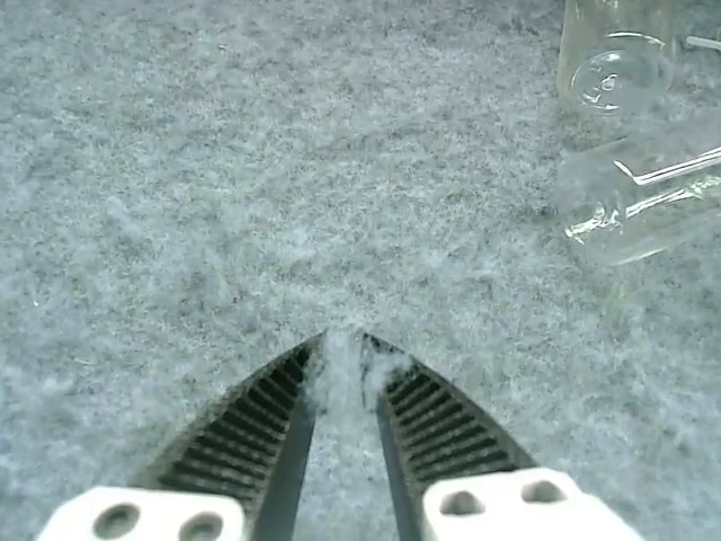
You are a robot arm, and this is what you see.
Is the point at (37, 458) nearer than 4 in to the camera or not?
No.
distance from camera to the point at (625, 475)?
Approximately 6.6 in.
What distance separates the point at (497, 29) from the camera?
Approximately 9.2 in.
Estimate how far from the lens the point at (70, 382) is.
Approximately 6.3 in.
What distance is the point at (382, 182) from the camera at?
Approximately 7.8 in.
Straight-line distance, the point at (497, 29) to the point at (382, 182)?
Approximately 3.9 in.
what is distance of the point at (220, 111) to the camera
Approximately 7.9 in.
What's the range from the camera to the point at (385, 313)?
Approximately 7.0 in.
